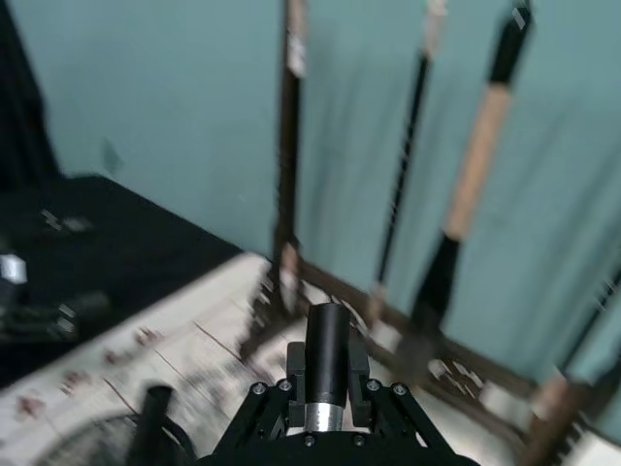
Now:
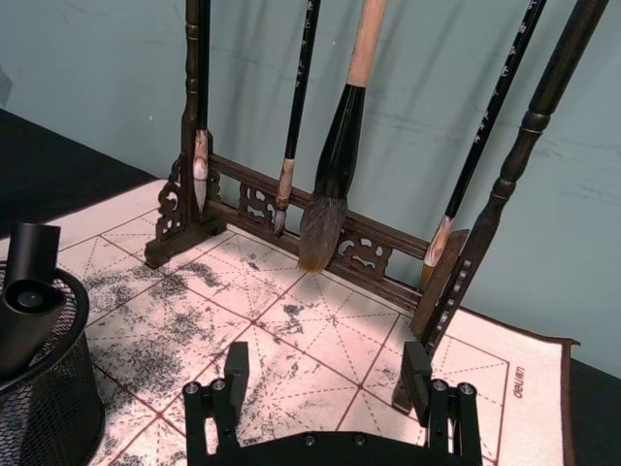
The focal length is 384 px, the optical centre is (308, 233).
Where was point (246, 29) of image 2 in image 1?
[331, 125]
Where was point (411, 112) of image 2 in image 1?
[508, 214]
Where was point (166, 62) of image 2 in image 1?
[252, 149]
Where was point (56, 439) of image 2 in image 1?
out of view
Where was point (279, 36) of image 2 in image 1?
[364, 133]
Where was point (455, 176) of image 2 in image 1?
[560, 282]
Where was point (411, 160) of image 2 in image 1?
[508, 261]
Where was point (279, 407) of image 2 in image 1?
out of view
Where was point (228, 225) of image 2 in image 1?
hidden
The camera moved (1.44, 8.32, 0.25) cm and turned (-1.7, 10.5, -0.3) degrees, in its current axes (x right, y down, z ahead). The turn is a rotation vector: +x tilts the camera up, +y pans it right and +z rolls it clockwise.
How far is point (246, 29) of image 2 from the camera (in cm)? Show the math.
In image 1: (331, 125)
Lens distortion: small
With the camera's turn undone = (331, 125) rotated by (1.7, -10.5, 0.3) degrees = (261, 112)
Disparity in y = 112 - 29 = 83 px
Pixels from centre = 112 - 233 = -121 px
Depth = (focal length · move down - pixels from centre · move ahead) / disparity = (384 · 8.32 - (-121) · 0.25) / 83 = (3194.88 - (-30.25)) / 83 = 3225.13 / 83 = 38.9 cm
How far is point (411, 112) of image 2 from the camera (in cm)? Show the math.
In image 1: (508, 214)
Lens distortion: small
With the camera's turn undone = (508, 214) rotated by (1.7, -10.5, 0.3) degrees = (426, 205)
Disparity in y = 205 - 112 = 93 px
Pixels from centre = 205 - 233 = -28 px
Depth = (focal length · move down - pixels from centre · move ahead) / disparity = (384 · 8.32 - (-28) · 0.25) / 93 = (3194.88 - (-7)) / 93 = 3201.88 / 93 = 34.4 cm
